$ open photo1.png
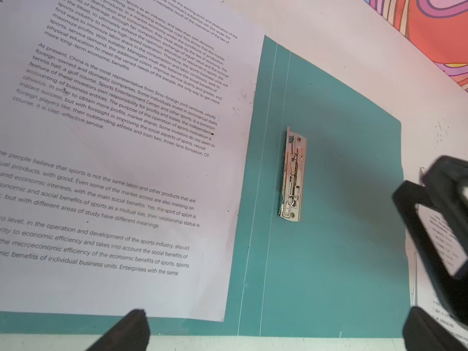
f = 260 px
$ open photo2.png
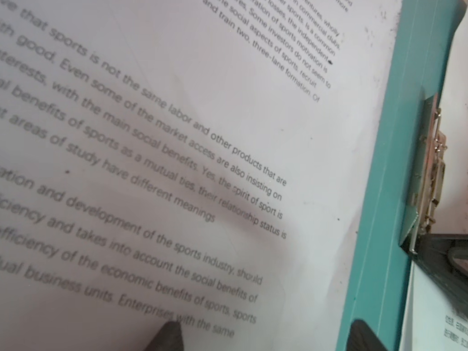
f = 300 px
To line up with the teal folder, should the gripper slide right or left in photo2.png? right
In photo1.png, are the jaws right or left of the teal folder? left
